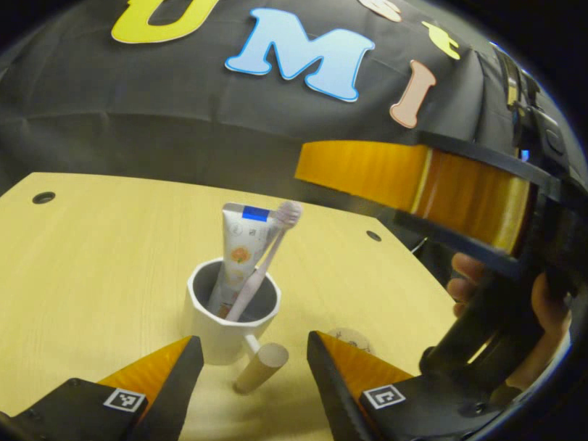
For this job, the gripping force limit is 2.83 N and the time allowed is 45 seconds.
1. From this vantage point, how far off is the white cup near 225,323 in centimetres?
15.4 centimetres.
2. how far is the wooden desktop near 80,287 from the toothpaste tube near 242,248 in real life
Report lengths in centimetres.
23.1 centimetres.
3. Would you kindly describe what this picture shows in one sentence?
A white cup holding a toothpaste tube and a toothbrush stands on a light wooden desk in front of a black cloth with colourful letters, with orange-and-black gripper fingers in the foreground and another gripper on the right.
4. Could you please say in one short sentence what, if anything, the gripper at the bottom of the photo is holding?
It does not appear to be holding anything.
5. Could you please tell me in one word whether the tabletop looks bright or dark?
Bright
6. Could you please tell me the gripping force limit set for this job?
The gripping force limit is 2.83 N.
